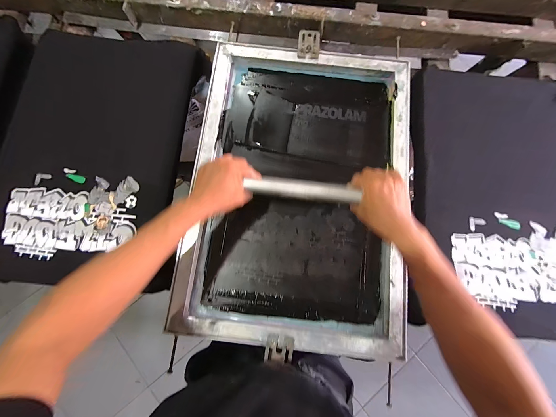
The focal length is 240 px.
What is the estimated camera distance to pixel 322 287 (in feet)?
1.698

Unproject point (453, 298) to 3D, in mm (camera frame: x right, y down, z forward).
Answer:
(234, 119, 321)

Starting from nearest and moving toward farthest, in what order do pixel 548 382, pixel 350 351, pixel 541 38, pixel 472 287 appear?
pixel 350 351, pixel 472 287, pixel 541 38, pixel 548 382

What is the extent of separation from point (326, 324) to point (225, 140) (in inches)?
18.56

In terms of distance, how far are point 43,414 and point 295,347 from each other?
0.359m

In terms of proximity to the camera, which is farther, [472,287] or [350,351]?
[472,287]

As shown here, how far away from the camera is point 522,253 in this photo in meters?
0.542

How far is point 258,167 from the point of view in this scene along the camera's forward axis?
1.857ft

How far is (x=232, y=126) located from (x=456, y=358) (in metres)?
0.591

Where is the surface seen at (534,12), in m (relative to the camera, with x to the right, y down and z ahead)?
(0.737, -0.565, 0.695)

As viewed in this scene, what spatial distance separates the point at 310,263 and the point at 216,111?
1.368 feet

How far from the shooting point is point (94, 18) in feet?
2.190

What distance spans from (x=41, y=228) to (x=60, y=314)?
0.405 m

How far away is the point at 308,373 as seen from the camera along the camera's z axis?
1.428 ft

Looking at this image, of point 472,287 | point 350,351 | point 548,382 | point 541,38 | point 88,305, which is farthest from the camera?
point 548,382

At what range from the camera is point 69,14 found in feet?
2.198

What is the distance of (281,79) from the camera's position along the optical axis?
624 mm

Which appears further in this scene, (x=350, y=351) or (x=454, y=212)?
(x=454, y=212)

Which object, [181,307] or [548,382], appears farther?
[548,382]

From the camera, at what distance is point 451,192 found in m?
0.550

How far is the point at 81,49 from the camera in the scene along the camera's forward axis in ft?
2.246

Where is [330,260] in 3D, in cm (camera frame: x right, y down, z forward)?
(11.5, 11.3, 52.8)

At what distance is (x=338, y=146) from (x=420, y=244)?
1.020ft
